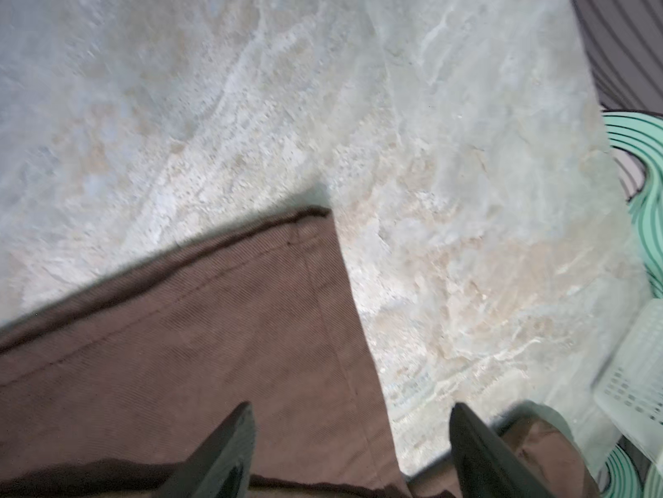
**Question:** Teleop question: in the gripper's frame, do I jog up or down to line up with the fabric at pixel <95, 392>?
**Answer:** Down.

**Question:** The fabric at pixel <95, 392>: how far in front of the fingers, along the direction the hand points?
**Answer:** About 1.6 in.

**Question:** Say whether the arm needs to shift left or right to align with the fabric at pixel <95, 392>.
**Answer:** Left.

